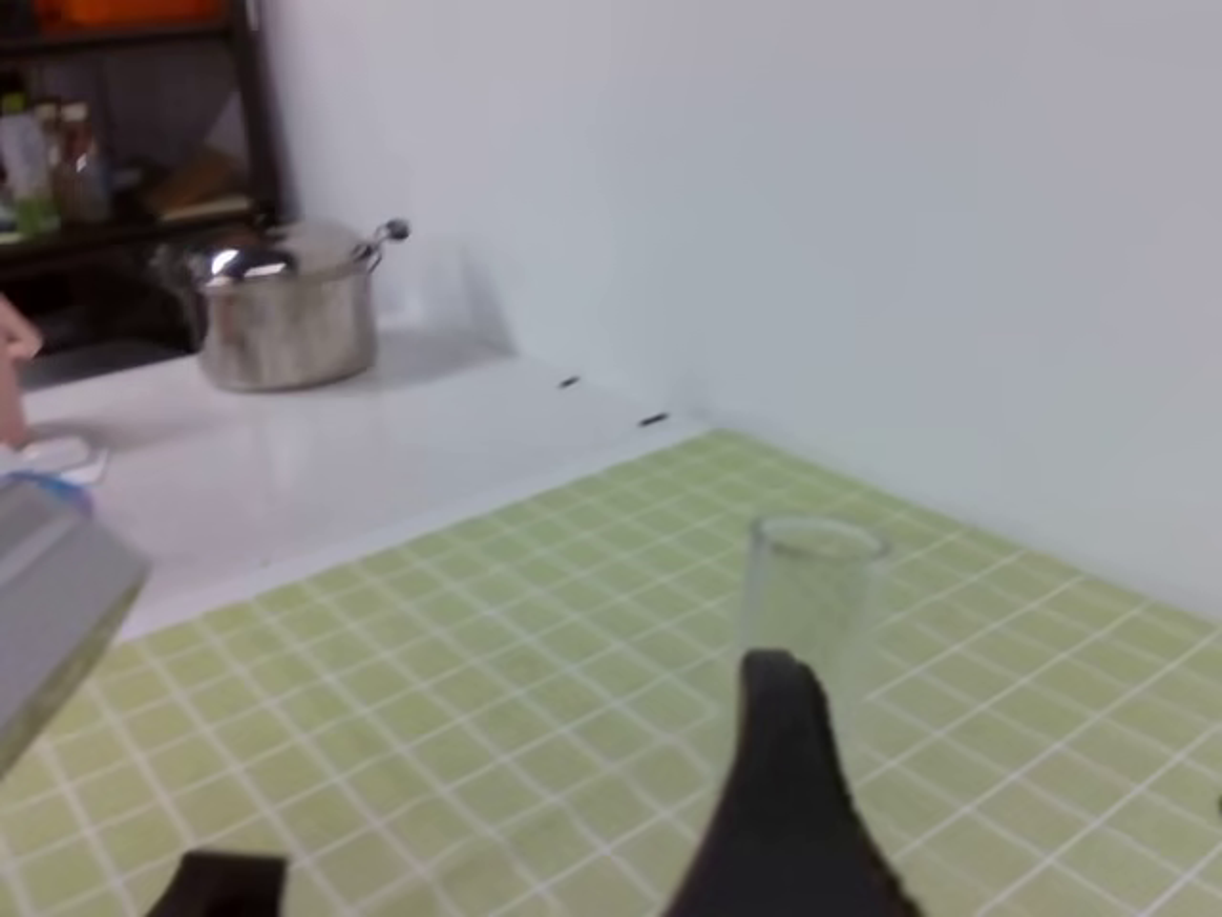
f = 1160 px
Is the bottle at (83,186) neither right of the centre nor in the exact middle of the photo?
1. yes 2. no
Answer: 1.
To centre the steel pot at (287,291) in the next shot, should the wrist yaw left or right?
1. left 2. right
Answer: 1.
